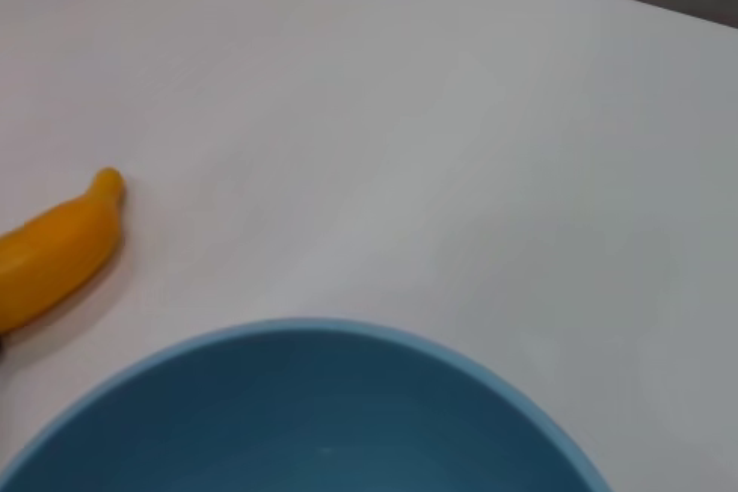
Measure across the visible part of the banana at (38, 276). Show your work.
True span ~ 3.7 cm
Edge pixels: (14, 230), (55, 307)
Span in the image = sqrt((55 - 14)**2 + (307 - 230)**2) = 87 px
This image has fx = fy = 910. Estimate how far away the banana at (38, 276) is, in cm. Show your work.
Distance from the camera = focal length * true span / span in the image = 910 * 3.7 / 87 = 38.7 cm
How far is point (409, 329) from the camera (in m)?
0.377
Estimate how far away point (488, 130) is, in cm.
46.6
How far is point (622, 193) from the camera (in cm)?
42.2
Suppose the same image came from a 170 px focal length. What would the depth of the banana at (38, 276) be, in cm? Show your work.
Distance from the camera = focal length * true span / span in the image = 170 * 3.7 / 87 = 7.2 cm
